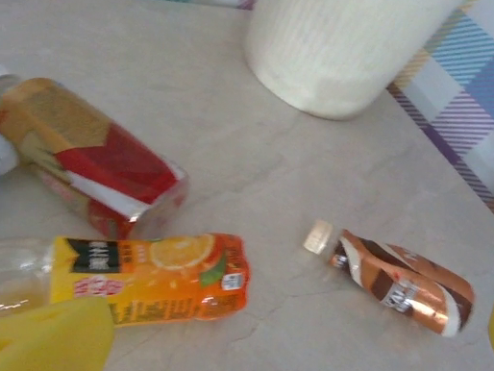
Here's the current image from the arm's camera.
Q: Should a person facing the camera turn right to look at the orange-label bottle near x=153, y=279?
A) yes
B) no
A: A)
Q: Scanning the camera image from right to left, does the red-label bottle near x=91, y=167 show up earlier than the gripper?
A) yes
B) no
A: B)
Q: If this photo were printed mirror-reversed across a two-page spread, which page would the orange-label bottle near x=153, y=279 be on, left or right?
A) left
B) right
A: B)
